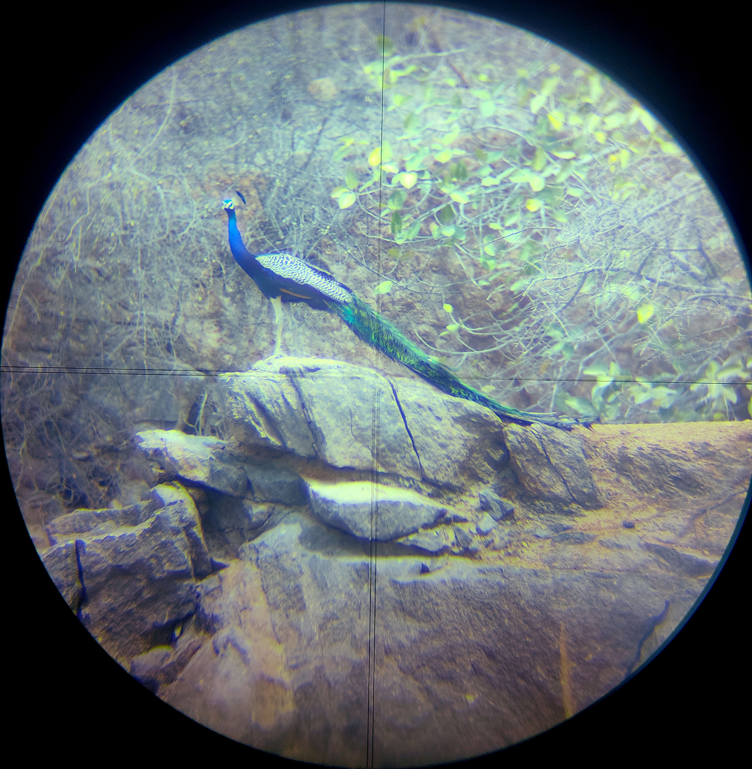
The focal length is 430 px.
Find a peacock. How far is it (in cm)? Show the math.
Location: (361, 320)
Edges: (228, 234), (588, 424)
Apparent size = √((588 - 228)² + (424 - 234)²) = 407 px
Real size ≈ 206.6 cm
Distance = focal length × real size / apparent size = 430 × 206.6 / 407 = 218.3 cm
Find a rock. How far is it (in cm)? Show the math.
Location: (350, 423)
Edges: (219, 390), (507, 453)
Apparent size = √((507 - 219)² + (453 - 390)²) = 295 px
Real size ≈ 149.7 cm
Distance = focal length × real size / apparent size = 430 × 149.7 / 295 = 218.2 cm
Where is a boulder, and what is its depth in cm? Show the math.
Location: (131, 567)
Edges: (74, 610), (197, 516)
Apparent size = √((197 - 74)² + (610 - 516)²) = 155 px
Real size ≈ 70.4 cm
Distance = focal length × real size / apparent size = 430 × 70.4 / 155 = 195.3 cm
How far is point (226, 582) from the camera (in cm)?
190.9
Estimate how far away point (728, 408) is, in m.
1.958
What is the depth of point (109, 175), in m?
2.023
